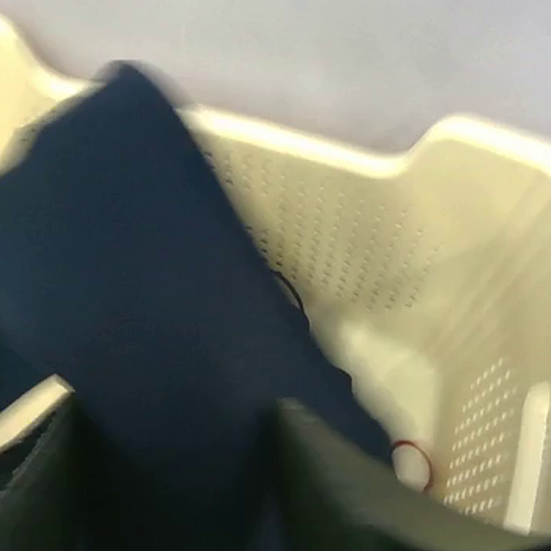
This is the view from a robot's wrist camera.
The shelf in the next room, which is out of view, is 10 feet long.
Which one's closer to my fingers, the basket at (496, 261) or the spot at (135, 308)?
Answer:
the spot at (135, 308)
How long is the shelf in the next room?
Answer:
10 feet
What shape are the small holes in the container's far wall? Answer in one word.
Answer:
Round
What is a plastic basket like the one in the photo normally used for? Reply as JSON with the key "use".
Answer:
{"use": "holding and carrying items such as laundry"}
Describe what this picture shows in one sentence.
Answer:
A dark navy piece of material is seen close up over a cream-coloured plastic basket with perforated sides.
